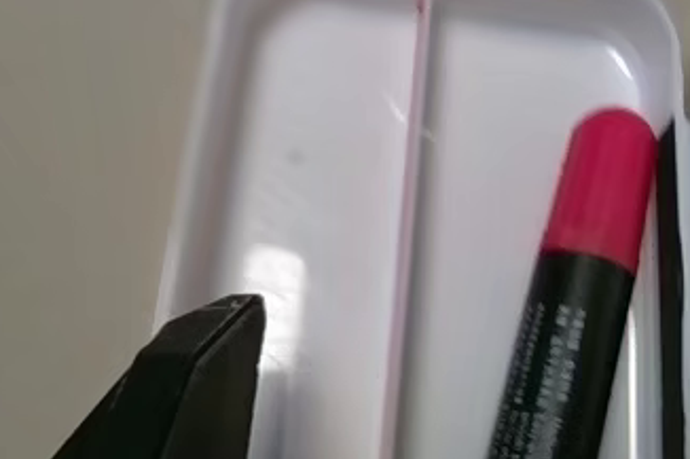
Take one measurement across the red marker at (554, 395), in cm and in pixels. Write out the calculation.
Actual size ~ 1.7 cm
Opposite edges: (506, 383), (606, 409)
Size in pixels = sqrt((606 - 506)**2 + (409 - 383)**2) = 103 px
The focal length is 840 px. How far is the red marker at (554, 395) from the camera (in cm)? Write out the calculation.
Distance from the camera = focal length * actual size / size in pixels = 840 * 1.7 / 103 = 13.9 cm
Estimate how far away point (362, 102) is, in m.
0.164
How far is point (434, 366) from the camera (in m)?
0.148
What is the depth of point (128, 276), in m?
0.148
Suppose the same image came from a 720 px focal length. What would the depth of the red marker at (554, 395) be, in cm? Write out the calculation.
Distance from the camera = focal length * actual size / size in pixels = 720 * 1.7 / 103 = 11.9 cm
